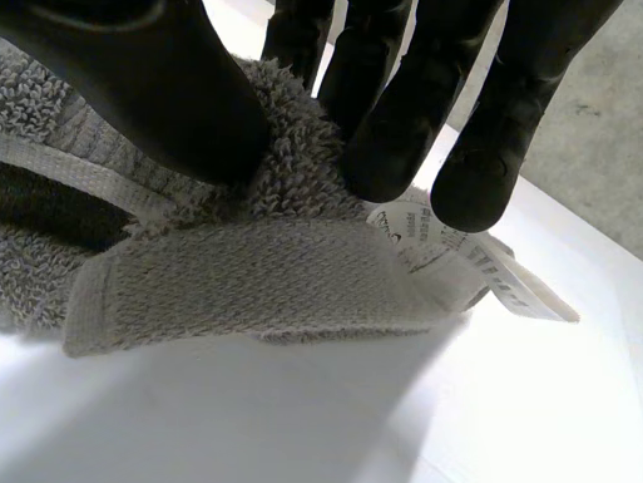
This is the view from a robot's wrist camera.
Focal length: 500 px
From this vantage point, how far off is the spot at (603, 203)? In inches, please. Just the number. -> 24.4
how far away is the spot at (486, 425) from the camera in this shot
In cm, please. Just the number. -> 20.3
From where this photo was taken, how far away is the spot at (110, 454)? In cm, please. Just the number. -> 12.0
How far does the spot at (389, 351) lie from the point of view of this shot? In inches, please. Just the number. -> 8.1
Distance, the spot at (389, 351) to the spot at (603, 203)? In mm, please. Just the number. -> 534
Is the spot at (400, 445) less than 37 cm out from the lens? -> Yep
